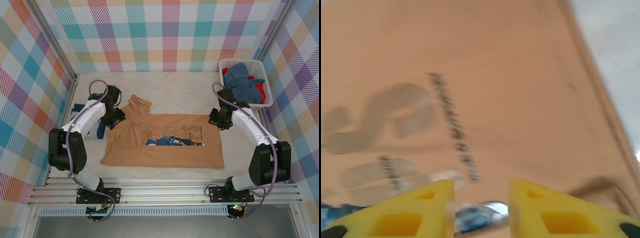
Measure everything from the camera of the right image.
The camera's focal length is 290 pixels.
You point straight at the tan cloth located at (x=465, y=39) after moving 0.9 cm left and 1.4 cm up.
Along the tool axis, the tan cloth located at (x=465, y=39) sits beyond the tool tip by 11.7 cm.
